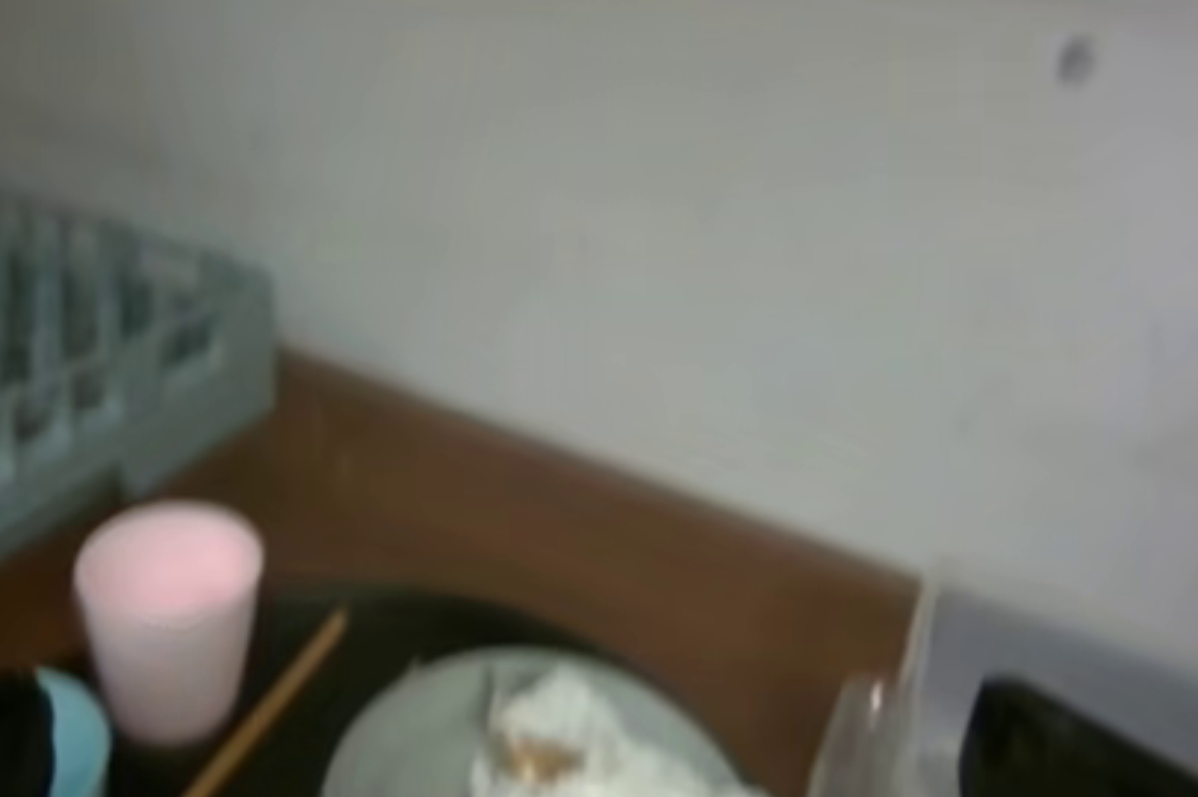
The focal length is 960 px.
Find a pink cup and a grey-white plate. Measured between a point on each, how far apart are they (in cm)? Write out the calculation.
Pink cup: at (166, 577), depth ≈ 43.5 cm
Grey-white plate: at (408, 751), depth ≈ 44.4 cm
Offset in the image plane ≈ 13.7 cm
Depth offset = 44.4 - 43.5 = 0.9 cm
Distance = √(offset in the image plane² + depth offset²) = √(13.7² + 0.9²) = 13.7 cm
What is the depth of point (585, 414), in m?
0.712
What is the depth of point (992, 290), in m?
0.561
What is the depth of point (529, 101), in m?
0.647
